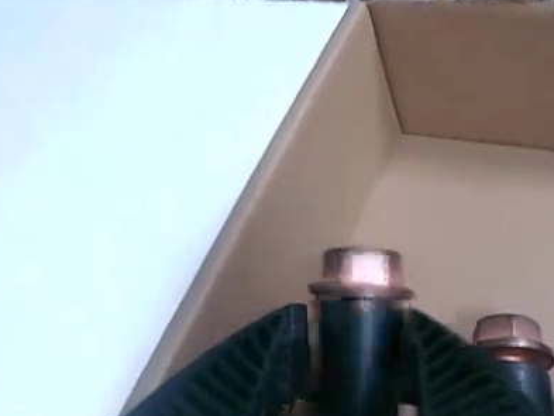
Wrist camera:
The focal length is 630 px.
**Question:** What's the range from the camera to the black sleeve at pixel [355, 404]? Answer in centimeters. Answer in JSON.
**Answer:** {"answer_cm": 11.9}

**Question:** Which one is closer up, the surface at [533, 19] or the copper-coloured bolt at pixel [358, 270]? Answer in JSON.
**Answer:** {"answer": "copper-coloured bolt at pixel [358, 270]"}

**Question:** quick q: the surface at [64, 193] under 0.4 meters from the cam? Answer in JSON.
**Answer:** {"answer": true}

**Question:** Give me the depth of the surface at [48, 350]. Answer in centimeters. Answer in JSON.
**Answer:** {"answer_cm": 18.5}

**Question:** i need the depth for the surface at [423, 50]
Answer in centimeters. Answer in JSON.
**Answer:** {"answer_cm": 19.0}

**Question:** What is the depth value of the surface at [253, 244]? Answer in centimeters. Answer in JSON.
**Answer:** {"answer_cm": 15.7}

